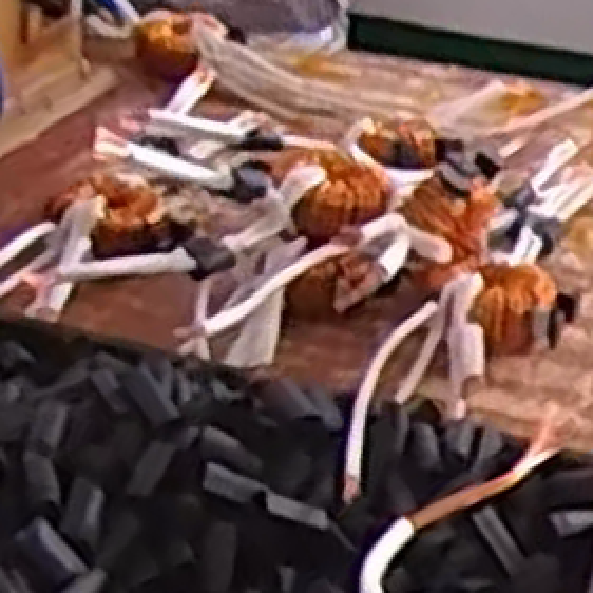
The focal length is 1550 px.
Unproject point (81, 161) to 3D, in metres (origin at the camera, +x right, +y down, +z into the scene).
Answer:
(-0.160, -0.101, 1.149)

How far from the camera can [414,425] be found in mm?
735

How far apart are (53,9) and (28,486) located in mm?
637

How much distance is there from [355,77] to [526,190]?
0.958ft

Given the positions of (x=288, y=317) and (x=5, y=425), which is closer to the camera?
(x=5, y=425)

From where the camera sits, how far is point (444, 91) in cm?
131.2

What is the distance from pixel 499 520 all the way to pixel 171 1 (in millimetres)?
800

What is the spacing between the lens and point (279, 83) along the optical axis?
1.29 metres

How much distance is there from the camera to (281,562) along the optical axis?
0.67 m

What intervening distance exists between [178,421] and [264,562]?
79mm

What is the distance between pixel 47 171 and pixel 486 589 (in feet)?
1.95

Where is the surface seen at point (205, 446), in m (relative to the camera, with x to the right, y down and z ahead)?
(-0.040, 0.066, 0.688)

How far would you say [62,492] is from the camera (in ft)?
2.20

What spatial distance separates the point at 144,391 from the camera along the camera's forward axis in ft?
2.35

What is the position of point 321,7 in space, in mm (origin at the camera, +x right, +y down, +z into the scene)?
(24, -276, 1470)

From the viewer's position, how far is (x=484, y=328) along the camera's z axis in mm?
932

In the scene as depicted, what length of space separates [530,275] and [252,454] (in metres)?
0.31

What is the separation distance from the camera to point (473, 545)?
27.65 inches

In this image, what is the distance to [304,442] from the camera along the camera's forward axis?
0.71 metres
